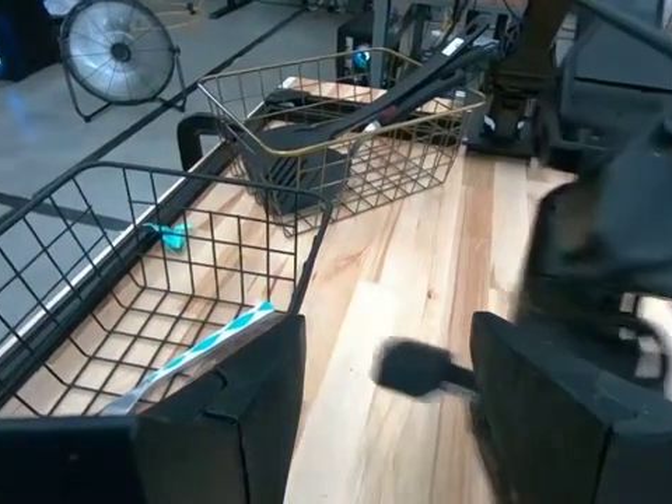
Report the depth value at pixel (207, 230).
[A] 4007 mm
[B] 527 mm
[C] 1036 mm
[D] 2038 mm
[B] 527 mm
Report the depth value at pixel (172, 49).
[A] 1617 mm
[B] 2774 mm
[B] 2774 mm
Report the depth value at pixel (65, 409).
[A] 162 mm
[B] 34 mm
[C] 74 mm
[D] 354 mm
[D] 354 mm
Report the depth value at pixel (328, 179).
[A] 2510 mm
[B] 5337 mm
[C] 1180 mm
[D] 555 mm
[D] 555 mm
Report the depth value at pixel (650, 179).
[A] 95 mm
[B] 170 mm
[B] 170 mm
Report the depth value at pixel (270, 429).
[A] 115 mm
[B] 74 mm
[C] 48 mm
[B] 74 mm
